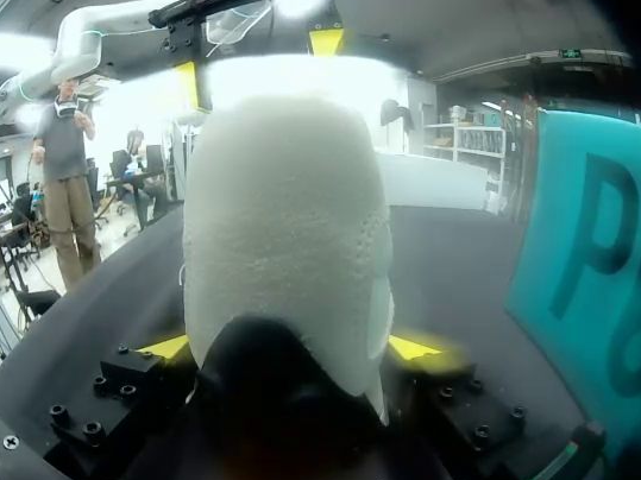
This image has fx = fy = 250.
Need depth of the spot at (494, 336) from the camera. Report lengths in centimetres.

13.4

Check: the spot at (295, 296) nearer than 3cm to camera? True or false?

False.

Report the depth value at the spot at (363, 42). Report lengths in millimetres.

3590

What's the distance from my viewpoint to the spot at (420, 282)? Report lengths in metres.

0.204

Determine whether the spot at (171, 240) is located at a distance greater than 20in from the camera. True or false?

False.

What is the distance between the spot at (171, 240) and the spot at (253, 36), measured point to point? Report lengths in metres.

4.569

